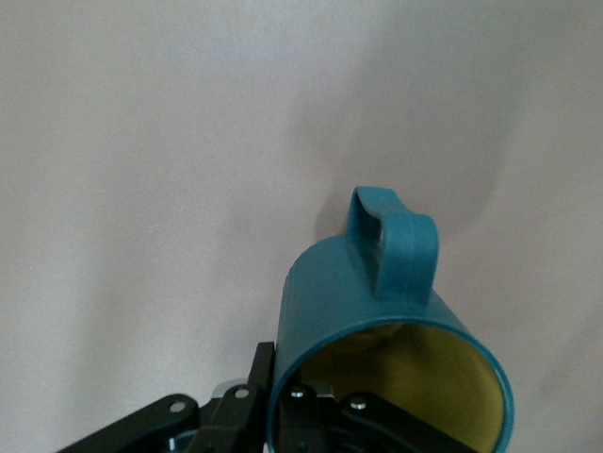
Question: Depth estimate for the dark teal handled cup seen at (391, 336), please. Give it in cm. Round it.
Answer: 20 centimeters.

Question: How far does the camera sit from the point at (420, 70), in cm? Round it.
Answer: 21 centimeters.

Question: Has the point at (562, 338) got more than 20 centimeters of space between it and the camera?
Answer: Yes.

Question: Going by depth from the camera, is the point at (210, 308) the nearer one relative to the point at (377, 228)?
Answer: No.

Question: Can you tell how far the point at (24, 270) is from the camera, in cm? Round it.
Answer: 25 centimeters.

